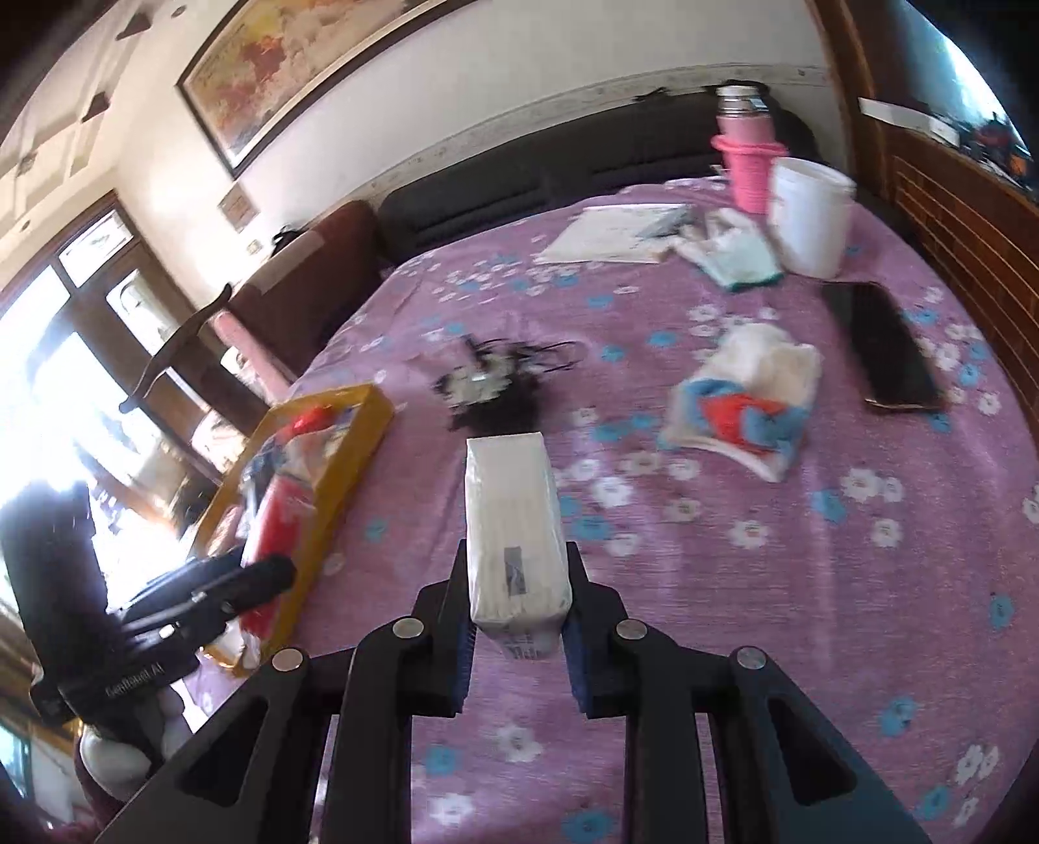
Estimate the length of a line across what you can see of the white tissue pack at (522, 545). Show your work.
True size ≈ 2.6 cm
Edges: (466, 549), (565, 543)
Size in the image = √((565 − 466)² + (549 − 543)²) = 99 px
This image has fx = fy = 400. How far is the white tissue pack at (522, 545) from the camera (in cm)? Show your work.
Distance = focal length × true size / size in the image = 400 × 2.6 / 99 = 10.5 cm
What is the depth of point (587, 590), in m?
0.098
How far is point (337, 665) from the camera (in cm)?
7.1
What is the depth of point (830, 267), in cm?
26.6
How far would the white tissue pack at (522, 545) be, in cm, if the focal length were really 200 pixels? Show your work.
Distance = focal length × true size / size in the image = 200 × 2.6 / 99 = 5.3 cm
